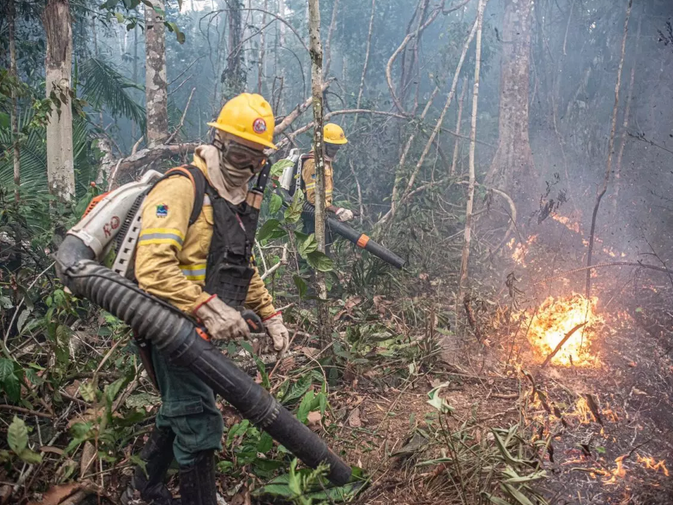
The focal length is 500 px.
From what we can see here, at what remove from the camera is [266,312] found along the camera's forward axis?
3255mm

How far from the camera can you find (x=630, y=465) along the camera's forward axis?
3.61m

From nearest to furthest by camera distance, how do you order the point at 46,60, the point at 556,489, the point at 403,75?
the point at 556,489, the point at 46,60, the point at 403,75

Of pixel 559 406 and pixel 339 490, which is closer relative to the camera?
pixel 339 490

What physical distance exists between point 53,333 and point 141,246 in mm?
1487

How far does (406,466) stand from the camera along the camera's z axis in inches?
133

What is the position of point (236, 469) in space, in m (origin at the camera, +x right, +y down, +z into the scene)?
(-0.65, 1.42, 3.27)

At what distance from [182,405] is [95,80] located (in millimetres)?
7011

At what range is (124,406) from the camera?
11.4 ft

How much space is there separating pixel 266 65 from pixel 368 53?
45.3 ft

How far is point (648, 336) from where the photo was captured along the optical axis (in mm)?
5588

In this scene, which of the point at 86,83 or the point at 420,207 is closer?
the point at 86,83

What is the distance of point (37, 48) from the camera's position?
28.1 ft

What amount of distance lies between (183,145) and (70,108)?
2501mm

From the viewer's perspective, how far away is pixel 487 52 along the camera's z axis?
1438 cm

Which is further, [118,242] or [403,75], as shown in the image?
[403,75]

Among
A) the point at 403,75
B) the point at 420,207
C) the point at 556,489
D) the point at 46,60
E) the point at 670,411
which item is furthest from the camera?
the point at 403,75

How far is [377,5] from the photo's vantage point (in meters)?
16.3

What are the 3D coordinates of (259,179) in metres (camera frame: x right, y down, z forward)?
(-0.44, -0.42, 2.88)

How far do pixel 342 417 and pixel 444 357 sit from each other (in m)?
1.57

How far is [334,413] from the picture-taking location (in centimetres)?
394

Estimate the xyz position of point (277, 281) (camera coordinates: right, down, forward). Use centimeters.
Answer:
(-77, 38, 652)

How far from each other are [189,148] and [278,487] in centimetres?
627
